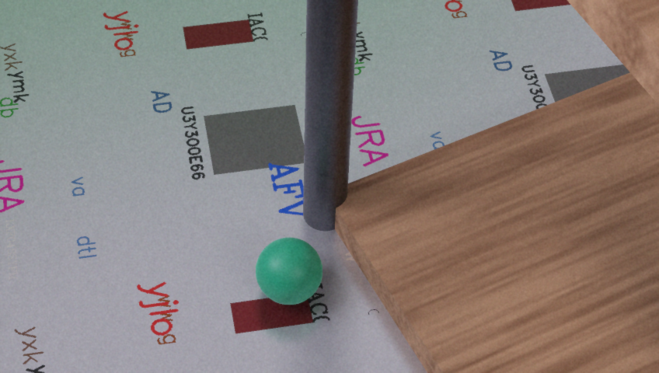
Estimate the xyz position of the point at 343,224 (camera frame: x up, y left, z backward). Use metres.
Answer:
(-0.017, -0.006, -0.646)

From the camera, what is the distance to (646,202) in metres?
0.65

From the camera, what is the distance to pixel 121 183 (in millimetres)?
674

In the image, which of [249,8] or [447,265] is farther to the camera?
[249,8]

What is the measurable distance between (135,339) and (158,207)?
73mm

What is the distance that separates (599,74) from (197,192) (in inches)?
8.48

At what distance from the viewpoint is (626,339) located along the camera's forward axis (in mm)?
608

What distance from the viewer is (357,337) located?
0.62 metres

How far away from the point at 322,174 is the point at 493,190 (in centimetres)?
8.4

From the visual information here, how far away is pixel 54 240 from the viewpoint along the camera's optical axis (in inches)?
25.69

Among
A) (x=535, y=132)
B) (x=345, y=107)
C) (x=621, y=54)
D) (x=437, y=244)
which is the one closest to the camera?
(x=621, y=54)

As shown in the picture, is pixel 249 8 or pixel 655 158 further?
pixel 249 8

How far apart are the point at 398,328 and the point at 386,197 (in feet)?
0.20

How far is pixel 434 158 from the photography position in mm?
667

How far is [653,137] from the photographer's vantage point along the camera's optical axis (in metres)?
0.68

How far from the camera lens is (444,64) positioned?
72.7 centimetres

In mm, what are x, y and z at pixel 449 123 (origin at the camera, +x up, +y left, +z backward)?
(31, -59, -702)

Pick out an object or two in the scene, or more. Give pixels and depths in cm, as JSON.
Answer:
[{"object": "ball", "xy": [289, 270], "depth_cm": 61.2}]
